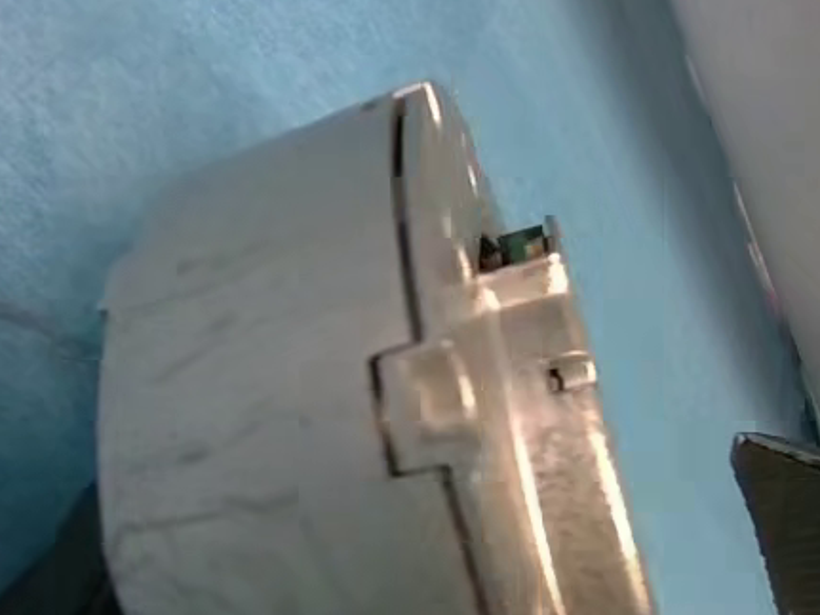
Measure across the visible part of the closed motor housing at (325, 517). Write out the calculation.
Actual span: about 4.6 cm
Opposite edges: (111, 572), (608, 445)
Apparent span = sqrt((608 - 111)^2 + (572 - 445)^2) = 513 px
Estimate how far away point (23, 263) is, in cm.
8.4
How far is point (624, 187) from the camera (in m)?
0.241
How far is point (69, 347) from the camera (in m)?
0.086
